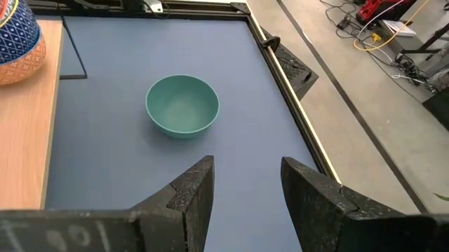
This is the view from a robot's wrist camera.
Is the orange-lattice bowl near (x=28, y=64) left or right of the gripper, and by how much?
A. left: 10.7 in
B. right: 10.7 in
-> A
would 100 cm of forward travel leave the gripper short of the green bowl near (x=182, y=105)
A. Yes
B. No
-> B
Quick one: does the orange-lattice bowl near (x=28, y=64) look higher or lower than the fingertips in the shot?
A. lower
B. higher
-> B
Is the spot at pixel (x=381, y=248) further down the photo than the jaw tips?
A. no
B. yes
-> B
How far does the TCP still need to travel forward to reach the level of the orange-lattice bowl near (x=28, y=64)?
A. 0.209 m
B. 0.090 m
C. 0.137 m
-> A
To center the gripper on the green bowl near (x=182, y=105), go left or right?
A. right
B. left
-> B
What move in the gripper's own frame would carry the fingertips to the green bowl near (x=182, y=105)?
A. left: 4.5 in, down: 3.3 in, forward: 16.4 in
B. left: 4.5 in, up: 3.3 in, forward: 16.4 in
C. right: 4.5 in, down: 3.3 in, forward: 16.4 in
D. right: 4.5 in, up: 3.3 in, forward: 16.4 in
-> A
